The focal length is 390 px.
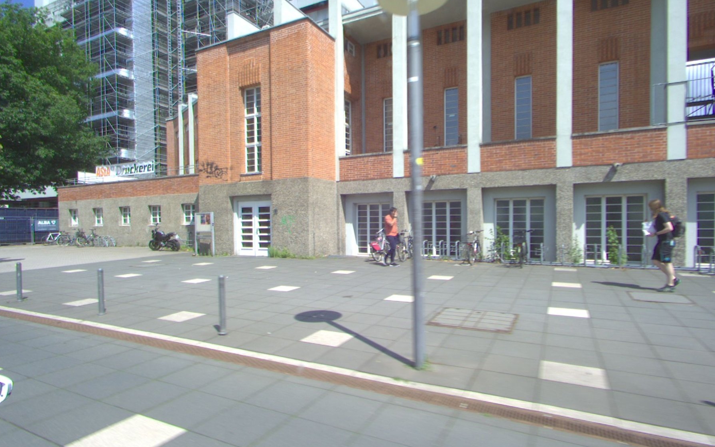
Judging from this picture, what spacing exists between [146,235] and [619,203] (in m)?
24.6

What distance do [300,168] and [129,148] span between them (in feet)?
139

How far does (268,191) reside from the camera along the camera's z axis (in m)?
16.2

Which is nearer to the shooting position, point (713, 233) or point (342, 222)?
point (713, 233)

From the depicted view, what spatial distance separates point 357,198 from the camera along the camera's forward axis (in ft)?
56.2

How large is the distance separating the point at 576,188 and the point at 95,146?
3717cm

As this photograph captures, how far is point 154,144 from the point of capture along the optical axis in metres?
48.6

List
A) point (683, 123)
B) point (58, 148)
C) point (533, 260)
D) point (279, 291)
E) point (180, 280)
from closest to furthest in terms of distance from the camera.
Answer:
1. point (279, 291)
2. point (180, 280)
3. point (683, 123)
4. point (533, 260)
5. point (58, 148)

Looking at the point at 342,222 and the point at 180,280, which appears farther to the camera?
the point at 342,222

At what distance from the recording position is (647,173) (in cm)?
1195

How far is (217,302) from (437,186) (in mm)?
9666

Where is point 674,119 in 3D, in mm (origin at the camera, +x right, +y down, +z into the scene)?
(9440, -2967, 11651)

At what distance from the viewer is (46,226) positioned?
30116 mm

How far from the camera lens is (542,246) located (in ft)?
46.4

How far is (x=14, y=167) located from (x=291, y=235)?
28900mm

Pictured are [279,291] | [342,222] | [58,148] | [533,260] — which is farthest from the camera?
[58,148]

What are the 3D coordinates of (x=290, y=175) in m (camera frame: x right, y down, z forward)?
(-2.65, -1.85, 15.63)

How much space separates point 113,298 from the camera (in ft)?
27.2

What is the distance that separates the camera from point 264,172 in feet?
53.8

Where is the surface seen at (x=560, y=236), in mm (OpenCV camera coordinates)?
(6786, 410, 13081)

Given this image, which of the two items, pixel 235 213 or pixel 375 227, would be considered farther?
pixel 375 227

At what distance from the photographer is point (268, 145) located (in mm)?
16342

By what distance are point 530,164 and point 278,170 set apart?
9467 mm
